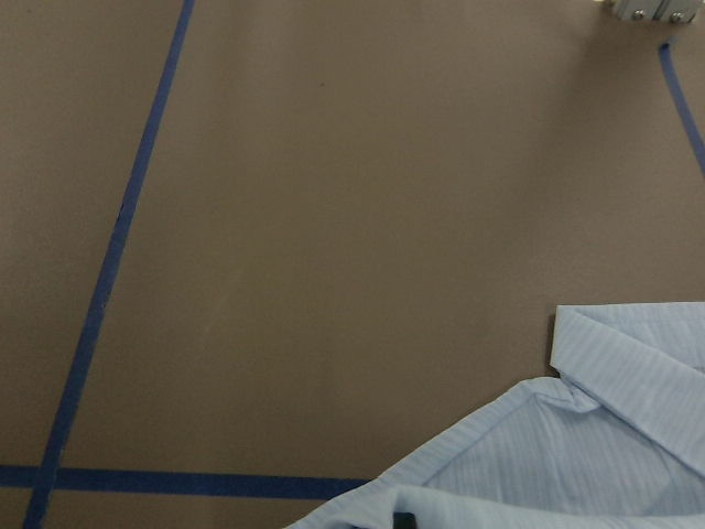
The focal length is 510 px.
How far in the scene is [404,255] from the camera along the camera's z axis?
1.061 feet

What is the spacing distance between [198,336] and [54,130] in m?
0.202

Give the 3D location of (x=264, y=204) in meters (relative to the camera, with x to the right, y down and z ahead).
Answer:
(-0.059, -0.042, 0.340)

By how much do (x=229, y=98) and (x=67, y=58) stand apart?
0.140m

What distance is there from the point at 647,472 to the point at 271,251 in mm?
240

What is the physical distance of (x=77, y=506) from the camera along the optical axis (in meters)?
0.249

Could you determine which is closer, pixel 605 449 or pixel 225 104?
pixel 605 449

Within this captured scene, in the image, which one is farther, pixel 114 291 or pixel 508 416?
pixel 114 291

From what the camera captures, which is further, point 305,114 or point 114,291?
point 305,114

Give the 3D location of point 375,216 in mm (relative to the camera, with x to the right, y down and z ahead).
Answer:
(14, -34, 338)

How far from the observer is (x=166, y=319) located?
29.9 centimetres

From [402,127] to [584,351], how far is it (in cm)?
19.8

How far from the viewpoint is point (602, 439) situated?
267 millimetres

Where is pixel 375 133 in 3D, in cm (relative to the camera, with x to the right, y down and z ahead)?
(1.6, -9.7, 37.3)

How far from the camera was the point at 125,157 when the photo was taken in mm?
358

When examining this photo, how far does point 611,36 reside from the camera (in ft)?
1.414

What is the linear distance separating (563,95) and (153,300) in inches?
13.13

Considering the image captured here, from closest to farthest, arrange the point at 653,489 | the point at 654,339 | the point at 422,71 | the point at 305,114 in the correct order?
the point at 653,489 → the point at 654,339 → the point at 305,114 → the point at 422,71

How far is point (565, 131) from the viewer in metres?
0.378

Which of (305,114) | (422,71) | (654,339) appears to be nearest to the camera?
(654,339)

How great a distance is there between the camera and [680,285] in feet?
1.040

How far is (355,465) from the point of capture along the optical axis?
26.2 centimetres

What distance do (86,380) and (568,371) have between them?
0.870 ft
